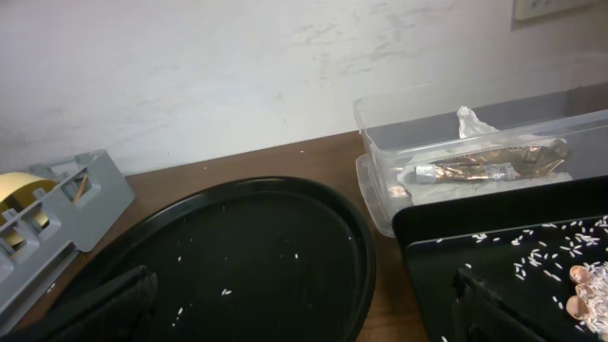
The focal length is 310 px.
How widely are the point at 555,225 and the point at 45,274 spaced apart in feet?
1.94

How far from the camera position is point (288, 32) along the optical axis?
535 mm

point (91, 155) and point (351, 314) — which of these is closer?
point (351, 314)

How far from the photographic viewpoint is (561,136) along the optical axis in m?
0.27

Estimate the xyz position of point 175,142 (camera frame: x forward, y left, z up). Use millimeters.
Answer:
(649, 266, 58)

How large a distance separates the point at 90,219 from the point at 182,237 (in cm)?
16.8

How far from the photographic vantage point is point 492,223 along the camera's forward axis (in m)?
0.31

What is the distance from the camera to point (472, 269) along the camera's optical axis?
0.919ft

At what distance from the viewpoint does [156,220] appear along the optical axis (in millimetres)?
463

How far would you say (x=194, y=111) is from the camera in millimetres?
613

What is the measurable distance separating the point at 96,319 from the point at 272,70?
0.55 meters

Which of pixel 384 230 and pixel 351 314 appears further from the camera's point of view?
pixel 384 230

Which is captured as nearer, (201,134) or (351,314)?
(351,314)

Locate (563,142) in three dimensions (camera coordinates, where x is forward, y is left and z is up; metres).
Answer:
(0.278, -0.239, 0.026)

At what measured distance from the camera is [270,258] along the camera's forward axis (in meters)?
0.35

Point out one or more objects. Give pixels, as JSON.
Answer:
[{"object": "tub", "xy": [381, 123]}]

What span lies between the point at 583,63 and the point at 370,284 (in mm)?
589

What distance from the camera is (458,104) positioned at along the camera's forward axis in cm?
57.9
